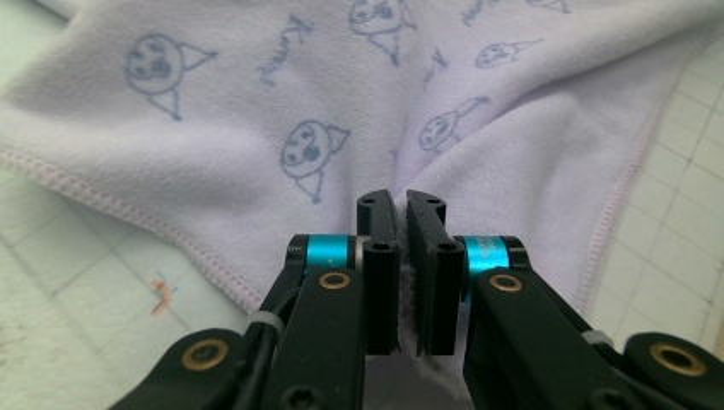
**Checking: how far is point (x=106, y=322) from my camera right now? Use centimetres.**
11.0 cm

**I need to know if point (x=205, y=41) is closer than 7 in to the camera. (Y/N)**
Y

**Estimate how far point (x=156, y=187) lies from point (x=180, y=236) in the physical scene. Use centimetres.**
1.5 cm

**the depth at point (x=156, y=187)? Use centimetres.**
9.8 cm

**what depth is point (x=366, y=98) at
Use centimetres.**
12.6 cm

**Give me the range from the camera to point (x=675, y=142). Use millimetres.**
160 mm

